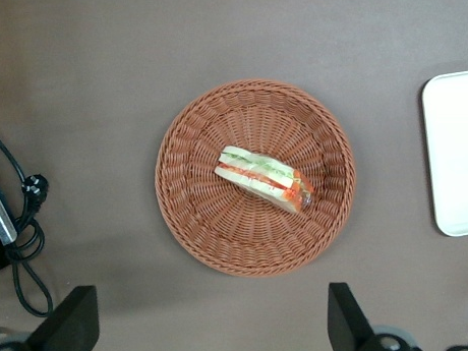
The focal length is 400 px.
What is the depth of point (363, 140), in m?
0.64
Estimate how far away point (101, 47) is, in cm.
60.4
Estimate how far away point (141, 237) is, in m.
0.64
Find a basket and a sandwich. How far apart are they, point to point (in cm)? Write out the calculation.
Basket: at (188, 215), depth: about 60.9 cm
Sandwich: at (266, 179), depth: about 52.0 cm
Difference across the image: about 13.3 cm
Depth difference = 60.9 - 52.0 = 8.9 cm
Total distance = sqrt(difference across the image^2 + depth difference^2) = sqrt(13.3^2 + 8.9^2) = 16.0 cm
